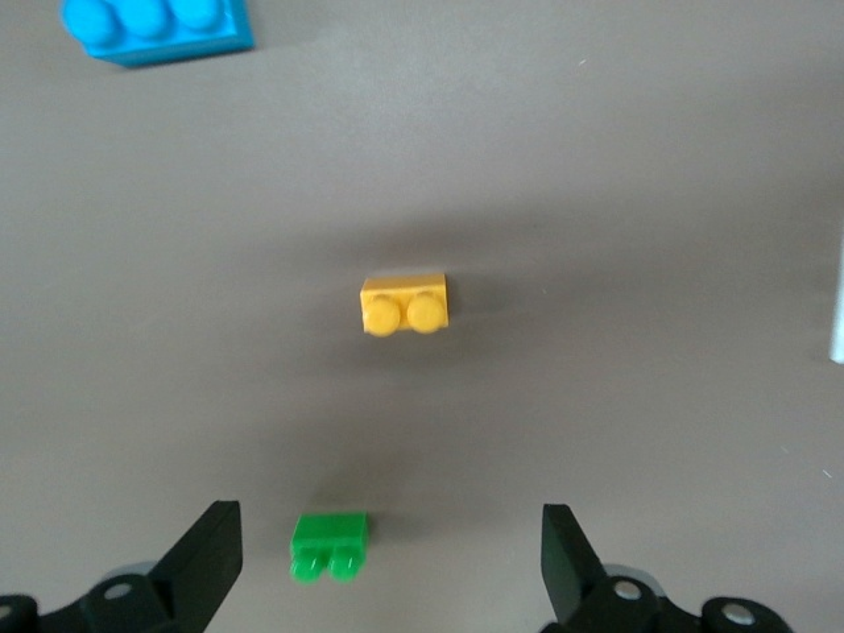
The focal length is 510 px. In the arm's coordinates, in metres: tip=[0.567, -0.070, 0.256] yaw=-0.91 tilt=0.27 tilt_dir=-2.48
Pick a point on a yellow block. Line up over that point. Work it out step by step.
Yellow block: at (393, 302)
Where the gripper would land: (410, 307)
Gap right in the picture ≈ -0.012 m
Gap up in the picture ≈ 0.003 m
Picture right, in the arm's axes = (cos(yaw), sin(yaw)) = (cos(-0.91), sin(-0.91)) = (0.614, -0.790)
Picture up, in the arm's axes = (-sin(yaw), cos(yaw)) = (0.790, 0.614)
Move = gap right * picture right + gap up * picture up = -0.012 * (0.614, -0.790) + 0.003 * (0.790, 0.614) = (-0.005, 0.011) m
Target = tip + move = (0.567, -0.070) + (-0.005, 0.011) = (0.562, -0.059) m
Length of the move = sqrt((-0.005)^2 + 0.011^2) = 0.012 m
Lined up before moving (within 0.02 m)? 0.012 < 0.02, so yes
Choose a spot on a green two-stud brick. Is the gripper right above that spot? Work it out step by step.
Green two-stud brick: at (330, 541)
Where the gripper would land: (410, 307)
Gap right in the picture ≈ -0.077 m
Gap up in the picture ≈ -0.219 m
Picture right, in the arm's axes = (cos(yaw), sin(yaw)) = (cos(-0.91), sin(-0.91)) = (0.614, -0.790)
Picture up, in the arm's axes = (-sin(yaw), cos(yaw)) = (0.790, 0.614)
Move = gap right * picture right + gap up * picture up = -0.077 * (0.614, -0.790) + (-0.219) * (0.790, 0.614) = (-0.220, -0.074) m
Target = tip + move = (0.567, -0.070) + (-0.220, -0.074) = (0.347, -0.144) m
Length of the move = sqrt((-0.220)^2 + (-0.074)^2) = 0.232 m
Lined up (within 0.02 m)? 0.232 >= 0.02, so no
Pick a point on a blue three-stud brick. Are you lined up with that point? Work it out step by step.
Blue three-stud brick: at (121, 32)
Where the gripper would land: (410, 307)
Gap right in the picture ≈ -0.171 m
Gap up in the picture ≈ 0.177 m
Picture right, in the arm's axes = (cos(yaw), sin(yaw)) = (cos(-0.91), sin(-0.91)) = (0.614, -0.790)
Picture up, in the arm's axes = (-sin(yaw), cos(yaw)) = (0.790, 0.614)
Move = gap right * picture right + gap up * picture up = -0.171 * (0.614, -0.790) + 0.177 * (0.790, 0.614) = (0.035, 0.244) m
Target = tip + move = (0.567, -0.070) + (0.035, 0.244) = (0.602, 0.174) m
Length of the move = sqrt(0.035^2 + 0.244^2) = 0.246 m
Lined up (within 0.02 m)? 0.246 >= 0.02, so no
